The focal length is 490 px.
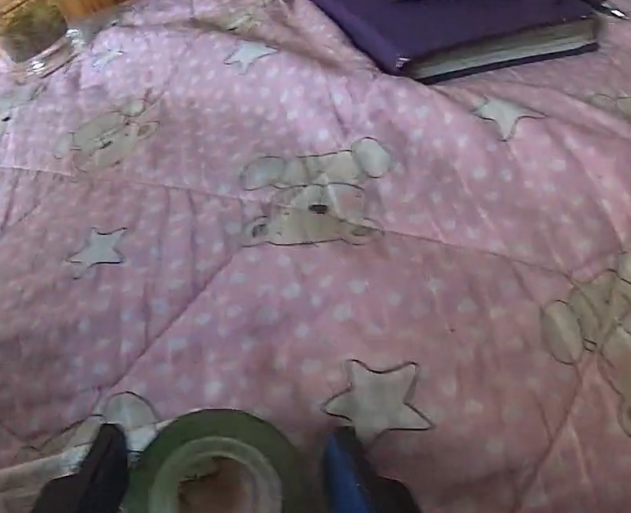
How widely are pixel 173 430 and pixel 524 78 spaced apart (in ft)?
0.70

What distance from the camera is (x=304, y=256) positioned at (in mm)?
163

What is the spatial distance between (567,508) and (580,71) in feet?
0.67

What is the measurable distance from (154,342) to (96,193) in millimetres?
94

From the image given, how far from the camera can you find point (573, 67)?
8.41 inches

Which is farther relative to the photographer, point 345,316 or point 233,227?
point 233,227

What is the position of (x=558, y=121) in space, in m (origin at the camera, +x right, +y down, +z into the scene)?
(0.101, -0.056, 0.177)

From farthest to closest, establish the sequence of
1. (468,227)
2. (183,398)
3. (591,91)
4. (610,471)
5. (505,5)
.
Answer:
(505,5) → (591,91) → (468,227) → (183,398) → (610,471)

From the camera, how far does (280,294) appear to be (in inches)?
6.11

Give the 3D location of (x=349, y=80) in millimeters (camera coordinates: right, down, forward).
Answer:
(17, -79, 211)

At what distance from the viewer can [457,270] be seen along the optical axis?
0.15 m

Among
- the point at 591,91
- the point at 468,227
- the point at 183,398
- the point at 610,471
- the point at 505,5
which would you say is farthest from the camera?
the point at 505,5

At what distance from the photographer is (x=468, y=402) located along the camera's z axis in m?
0.12

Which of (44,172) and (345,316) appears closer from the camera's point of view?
(345,316)

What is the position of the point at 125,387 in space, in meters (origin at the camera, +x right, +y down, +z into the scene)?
(-0.060, 0.041, 0.142)

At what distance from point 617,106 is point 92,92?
0.30 m

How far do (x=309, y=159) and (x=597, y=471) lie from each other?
0.495 feet

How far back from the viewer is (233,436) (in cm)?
11.2

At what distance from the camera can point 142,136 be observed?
229 millimetres

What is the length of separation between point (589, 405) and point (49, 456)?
16.6cm

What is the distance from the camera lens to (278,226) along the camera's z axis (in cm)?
17.4

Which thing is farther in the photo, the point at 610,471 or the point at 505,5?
the point at 505,5

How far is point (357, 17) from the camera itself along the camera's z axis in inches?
9.52
